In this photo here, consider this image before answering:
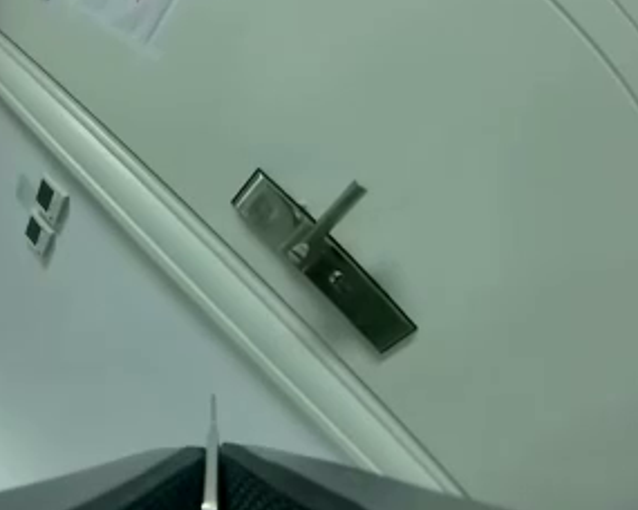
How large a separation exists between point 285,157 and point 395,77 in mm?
180

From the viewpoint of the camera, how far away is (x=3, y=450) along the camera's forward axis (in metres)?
1.068

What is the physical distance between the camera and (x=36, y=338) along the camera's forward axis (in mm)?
716

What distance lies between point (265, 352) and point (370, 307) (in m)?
0.189

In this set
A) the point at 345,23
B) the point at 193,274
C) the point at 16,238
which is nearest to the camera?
the point at 345,23

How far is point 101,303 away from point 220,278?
0.321 metres

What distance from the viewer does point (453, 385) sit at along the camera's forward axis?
526mm

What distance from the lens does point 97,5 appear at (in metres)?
0.441

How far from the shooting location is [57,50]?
0.474 meters

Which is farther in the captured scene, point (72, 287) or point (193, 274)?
point (72, 287)

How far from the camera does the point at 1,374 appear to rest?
835 millimetres

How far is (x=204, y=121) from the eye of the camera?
48.0 cm

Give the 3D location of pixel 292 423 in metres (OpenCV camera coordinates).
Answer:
(-0.039, 0.322, 0.605)

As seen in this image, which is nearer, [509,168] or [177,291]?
[509,168]

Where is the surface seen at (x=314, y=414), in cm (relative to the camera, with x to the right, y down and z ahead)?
(0.2, 27.6, 55.8)

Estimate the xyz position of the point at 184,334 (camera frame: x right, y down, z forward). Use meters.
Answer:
(-0.252, 0.153, 0.596)

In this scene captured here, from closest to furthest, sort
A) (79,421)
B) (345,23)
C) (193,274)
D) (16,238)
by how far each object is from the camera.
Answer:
(345,23)
(193,274)
(16,238)
(79,421)

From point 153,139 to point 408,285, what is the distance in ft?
1.508

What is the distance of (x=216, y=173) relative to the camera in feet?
1.639

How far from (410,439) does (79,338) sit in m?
0.769

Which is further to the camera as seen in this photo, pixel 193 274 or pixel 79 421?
pixel 79 421

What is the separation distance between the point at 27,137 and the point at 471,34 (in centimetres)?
82.6

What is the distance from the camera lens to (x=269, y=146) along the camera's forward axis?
47.6cm
